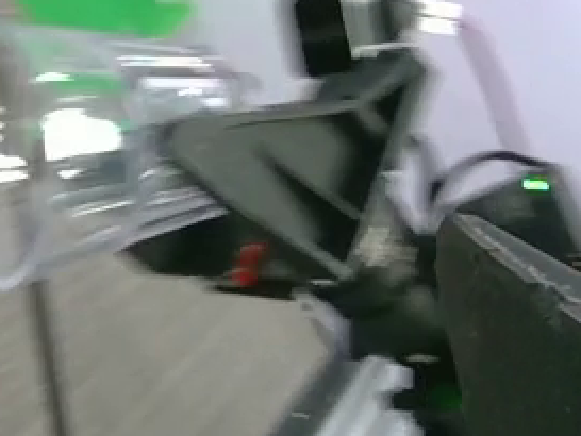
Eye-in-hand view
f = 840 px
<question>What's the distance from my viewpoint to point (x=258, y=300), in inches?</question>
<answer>28.4 inches</answer>
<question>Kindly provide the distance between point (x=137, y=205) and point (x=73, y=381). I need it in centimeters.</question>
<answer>29.6 centimeters</answer>
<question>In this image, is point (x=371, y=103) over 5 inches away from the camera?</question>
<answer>yep</answer>
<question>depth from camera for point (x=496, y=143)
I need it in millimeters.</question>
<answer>764 millimeters</answer>
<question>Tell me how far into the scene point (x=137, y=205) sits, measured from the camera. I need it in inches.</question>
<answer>9.6 inches</answer>
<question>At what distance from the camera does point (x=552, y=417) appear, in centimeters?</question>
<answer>10.5 centimeters</answer>
